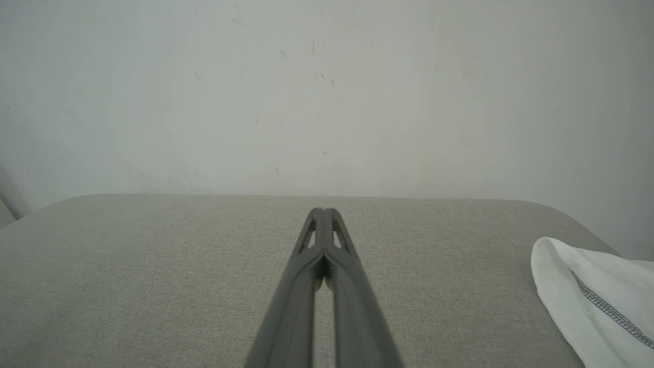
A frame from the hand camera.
(1) ok so the surface at (389, 95) and the surface at (123, 94), which one is further away from the camera in this shot
Solution: the surface at (123, 94)
(2) The surface at (262, 229) is less than 6in from camera, true? Write 1 for yes and 0 for no.
Solution: 0
(3) Determine whether the surface at (543, 96) is located at a distance greater than 40in from the camera. Write 1 for yes and 0 for no.
Solution: 0
(4) Is the surface at (438, 142) located more distant from the camera compared to the surface at (199, 250)? Write 1 for yes and 0 for no.
Solution: 1
